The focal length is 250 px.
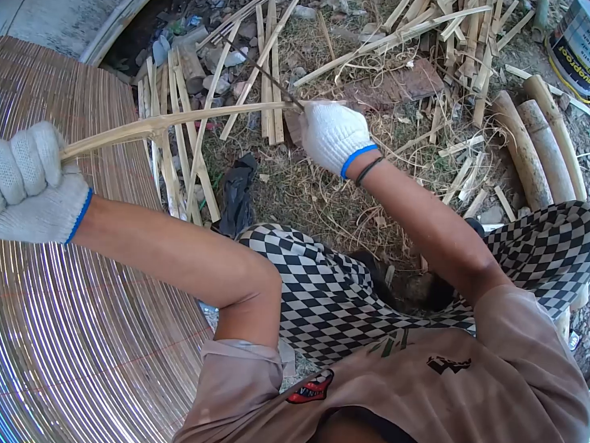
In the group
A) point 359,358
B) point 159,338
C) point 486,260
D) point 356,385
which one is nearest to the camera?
point 356,385

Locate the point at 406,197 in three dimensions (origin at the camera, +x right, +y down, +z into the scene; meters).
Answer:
(0.140, -0.029, 0.285)

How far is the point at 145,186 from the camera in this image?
0.718 meters

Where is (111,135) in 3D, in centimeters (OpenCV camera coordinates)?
(-17.4, -7.9, 17.4)

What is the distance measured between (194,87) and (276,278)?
0.954m

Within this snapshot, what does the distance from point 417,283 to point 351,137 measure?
50.3cm

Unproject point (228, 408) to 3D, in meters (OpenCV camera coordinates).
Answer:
(-0.069, 0.189, 0.190)

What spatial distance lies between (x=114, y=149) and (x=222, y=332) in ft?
2.416

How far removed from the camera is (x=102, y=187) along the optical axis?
0.539 m

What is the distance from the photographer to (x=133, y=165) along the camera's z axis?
0.694 metres

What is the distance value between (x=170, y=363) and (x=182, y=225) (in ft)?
1.568

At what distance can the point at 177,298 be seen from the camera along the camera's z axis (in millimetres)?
632

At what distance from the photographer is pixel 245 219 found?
744 millimetres

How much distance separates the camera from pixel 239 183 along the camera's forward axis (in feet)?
1.986

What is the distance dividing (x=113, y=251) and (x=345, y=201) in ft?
1.942

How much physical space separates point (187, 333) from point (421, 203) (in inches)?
25.25

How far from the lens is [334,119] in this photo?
312mm

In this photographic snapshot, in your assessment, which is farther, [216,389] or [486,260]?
[486,260]

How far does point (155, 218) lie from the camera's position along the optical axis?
0.708 feet

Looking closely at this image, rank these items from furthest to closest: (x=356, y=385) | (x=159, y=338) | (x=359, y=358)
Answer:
(x=159, y=338) > (x=359, y=358) > (x=356, y=385)

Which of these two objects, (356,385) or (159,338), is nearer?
(356,385)

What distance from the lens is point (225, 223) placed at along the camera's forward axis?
25.25 inches
